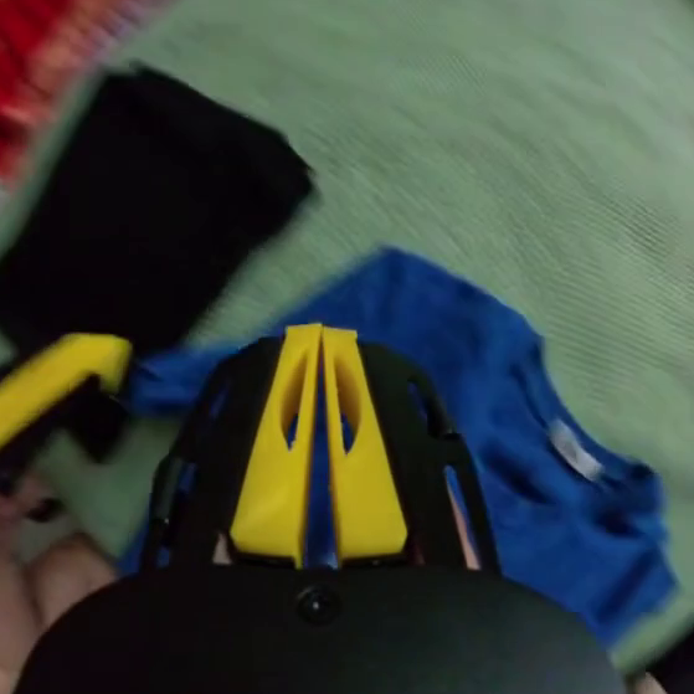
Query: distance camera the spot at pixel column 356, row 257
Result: 0.286 metres
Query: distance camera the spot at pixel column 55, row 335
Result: 0.273 metres
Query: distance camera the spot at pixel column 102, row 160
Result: 0.271 metres
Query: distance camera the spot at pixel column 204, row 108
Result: 0.284 metres
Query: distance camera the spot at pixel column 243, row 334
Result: 0.276 metres
